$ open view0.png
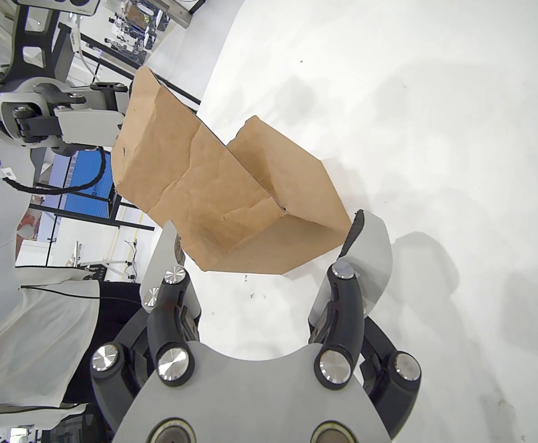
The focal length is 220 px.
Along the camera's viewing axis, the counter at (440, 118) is 13.1 cm out.
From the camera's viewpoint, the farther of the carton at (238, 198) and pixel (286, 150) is pixel (286, 150).
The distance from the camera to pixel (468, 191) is 11.5 cm.
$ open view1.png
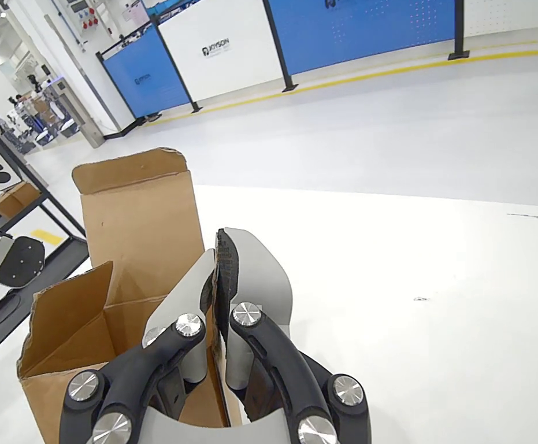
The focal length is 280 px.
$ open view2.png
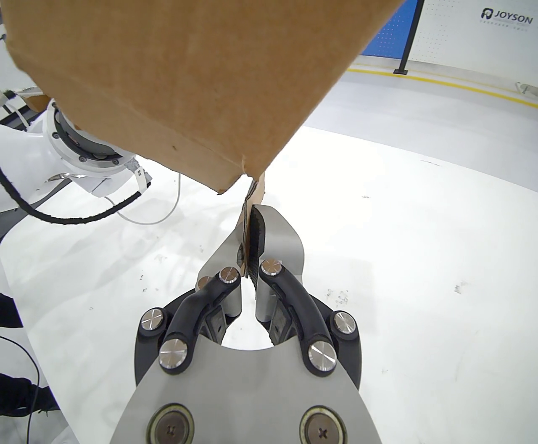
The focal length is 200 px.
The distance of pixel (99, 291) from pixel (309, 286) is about 28.4 cm.
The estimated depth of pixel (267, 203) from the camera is 33.2 cm.
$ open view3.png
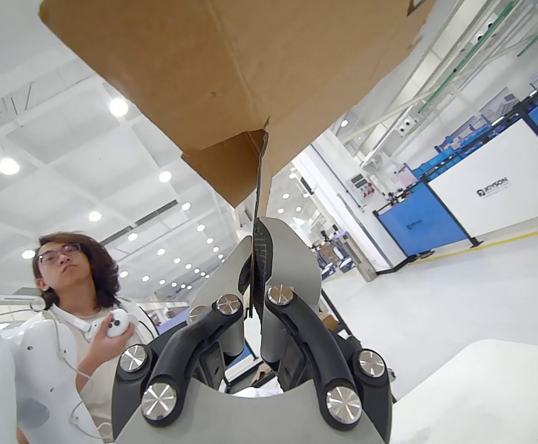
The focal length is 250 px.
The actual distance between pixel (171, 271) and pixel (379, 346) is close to 443.7 cm.
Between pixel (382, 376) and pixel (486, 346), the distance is 70.6 cm.
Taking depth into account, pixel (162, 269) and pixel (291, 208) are 305.0 cm apart.
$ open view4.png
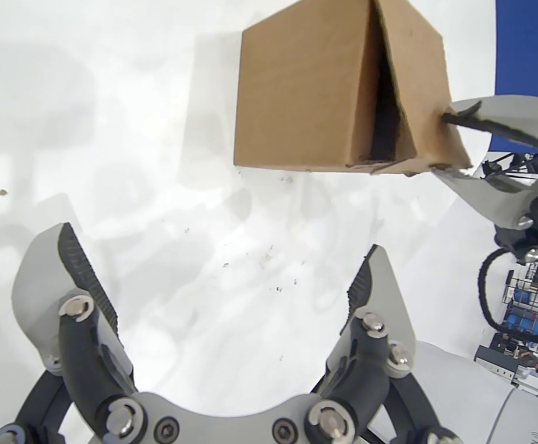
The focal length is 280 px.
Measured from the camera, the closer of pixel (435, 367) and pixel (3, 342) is pixel (3, 342).
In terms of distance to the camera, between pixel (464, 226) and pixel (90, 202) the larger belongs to pixel (464, 226).
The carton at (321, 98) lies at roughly 13.0 cm from the camera.
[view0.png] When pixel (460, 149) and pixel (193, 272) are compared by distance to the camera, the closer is pixel (460, 149).
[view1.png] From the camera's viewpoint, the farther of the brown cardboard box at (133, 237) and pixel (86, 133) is pixel (86, 133).
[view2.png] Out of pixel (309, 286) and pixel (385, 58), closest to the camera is pixel (309, 286).
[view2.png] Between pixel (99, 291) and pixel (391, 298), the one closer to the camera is pixel (391, 298).
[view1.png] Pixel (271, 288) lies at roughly 9.4 cm from the camera.
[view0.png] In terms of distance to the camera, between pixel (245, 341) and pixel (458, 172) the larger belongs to pixel (245, 341).
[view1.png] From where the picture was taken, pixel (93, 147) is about 368.1 cm away.
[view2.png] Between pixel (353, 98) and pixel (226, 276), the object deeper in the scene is pixel (353, 98).
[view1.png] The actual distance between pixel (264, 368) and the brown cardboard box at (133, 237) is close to 12.5 cm.
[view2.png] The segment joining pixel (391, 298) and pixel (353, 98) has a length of 214.2 cm.
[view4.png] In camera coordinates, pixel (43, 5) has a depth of 9.9 cm.
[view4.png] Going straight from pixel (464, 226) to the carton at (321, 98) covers 425.4 cm.
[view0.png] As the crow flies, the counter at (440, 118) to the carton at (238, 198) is 13.7 cm.
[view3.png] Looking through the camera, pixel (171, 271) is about 535.4 cm away.
